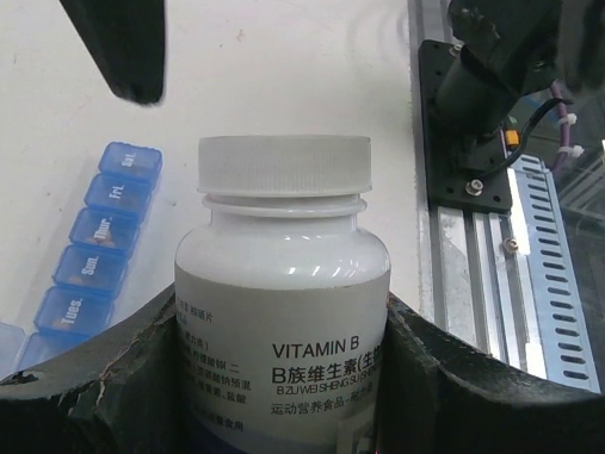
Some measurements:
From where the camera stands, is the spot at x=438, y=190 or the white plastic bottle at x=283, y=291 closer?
The white plastic bottle at x=283, y=291
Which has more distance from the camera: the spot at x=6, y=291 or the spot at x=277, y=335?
The spot at x=6, y=291
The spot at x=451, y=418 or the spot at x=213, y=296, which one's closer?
The spot at x=451, y=418
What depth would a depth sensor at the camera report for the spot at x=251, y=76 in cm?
42cm
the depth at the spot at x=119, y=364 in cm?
8cm
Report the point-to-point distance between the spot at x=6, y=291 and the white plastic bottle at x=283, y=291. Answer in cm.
27cm
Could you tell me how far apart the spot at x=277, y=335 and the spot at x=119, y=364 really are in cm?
3cm
